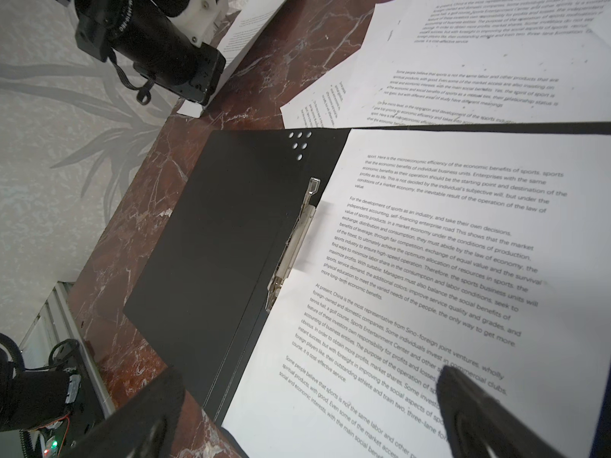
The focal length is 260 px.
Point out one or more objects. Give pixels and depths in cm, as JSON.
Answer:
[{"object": "files", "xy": [466, 238], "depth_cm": 18.4}, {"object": "folder", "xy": [228, 238], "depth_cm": 32.5}]

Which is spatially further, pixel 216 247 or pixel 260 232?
pixel 216 247

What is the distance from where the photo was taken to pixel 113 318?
40.4 cm

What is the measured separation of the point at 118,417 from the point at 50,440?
0.460 m

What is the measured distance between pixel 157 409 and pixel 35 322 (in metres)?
0.749

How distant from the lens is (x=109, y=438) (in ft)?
0.207

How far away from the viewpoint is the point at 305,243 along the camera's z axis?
0.258 m

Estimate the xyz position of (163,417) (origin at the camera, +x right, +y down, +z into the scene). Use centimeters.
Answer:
(-4.5, 5.6, 8.1)

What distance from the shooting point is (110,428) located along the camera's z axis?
2.60 inches

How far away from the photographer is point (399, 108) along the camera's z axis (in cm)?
25.9

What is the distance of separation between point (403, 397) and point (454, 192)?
5.70 inches

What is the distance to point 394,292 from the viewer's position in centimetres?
19.7

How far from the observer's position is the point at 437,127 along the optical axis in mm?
228

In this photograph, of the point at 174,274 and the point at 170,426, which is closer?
the point at 170,426

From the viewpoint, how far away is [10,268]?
0.531m

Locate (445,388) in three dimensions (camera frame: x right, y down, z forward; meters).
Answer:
(0.048, 0.051, 0.087)

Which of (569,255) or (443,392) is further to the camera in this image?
(569,255)

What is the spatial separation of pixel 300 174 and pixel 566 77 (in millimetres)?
232
